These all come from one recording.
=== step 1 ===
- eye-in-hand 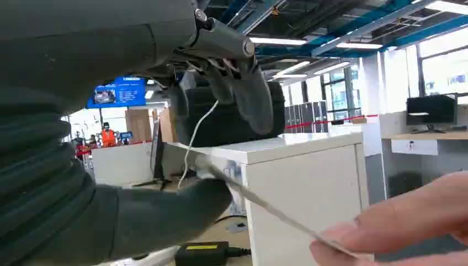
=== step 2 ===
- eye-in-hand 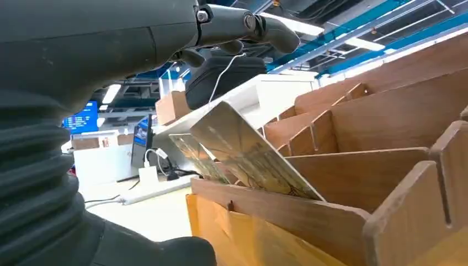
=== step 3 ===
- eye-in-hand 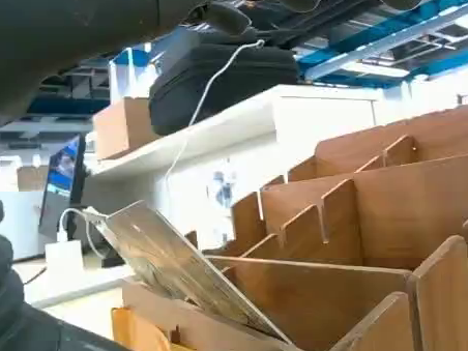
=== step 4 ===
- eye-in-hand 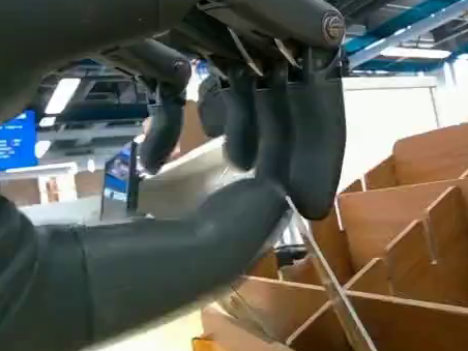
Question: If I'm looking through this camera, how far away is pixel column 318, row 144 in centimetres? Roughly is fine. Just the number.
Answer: 13

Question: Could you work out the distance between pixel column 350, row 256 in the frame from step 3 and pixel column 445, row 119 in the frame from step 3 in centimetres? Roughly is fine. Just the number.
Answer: 9

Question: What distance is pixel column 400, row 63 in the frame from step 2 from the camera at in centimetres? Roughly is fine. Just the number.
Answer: 19

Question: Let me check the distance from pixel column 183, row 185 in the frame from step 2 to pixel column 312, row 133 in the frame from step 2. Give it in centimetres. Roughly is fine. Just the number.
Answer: 56

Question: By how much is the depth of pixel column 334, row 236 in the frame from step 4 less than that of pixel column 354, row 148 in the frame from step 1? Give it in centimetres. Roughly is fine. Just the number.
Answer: 8

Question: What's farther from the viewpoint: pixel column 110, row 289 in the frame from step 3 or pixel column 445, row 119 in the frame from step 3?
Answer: pixel column 110, row 289 in the frame from step 3

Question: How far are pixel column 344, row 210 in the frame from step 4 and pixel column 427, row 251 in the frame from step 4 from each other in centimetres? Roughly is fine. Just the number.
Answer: 10

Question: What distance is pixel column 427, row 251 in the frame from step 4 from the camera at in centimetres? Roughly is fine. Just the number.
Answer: 18

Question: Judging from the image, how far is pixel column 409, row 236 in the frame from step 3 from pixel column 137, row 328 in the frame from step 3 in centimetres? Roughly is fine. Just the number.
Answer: 16

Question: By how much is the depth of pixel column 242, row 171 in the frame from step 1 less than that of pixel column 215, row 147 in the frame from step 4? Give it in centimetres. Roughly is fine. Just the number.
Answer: 59

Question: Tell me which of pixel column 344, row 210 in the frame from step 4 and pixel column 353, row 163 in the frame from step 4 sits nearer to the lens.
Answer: pixel column 344, row 210 in the frame from step 4

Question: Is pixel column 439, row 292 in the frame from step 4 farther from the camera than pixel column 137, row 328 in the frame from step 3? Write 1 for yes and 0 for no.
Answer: 0

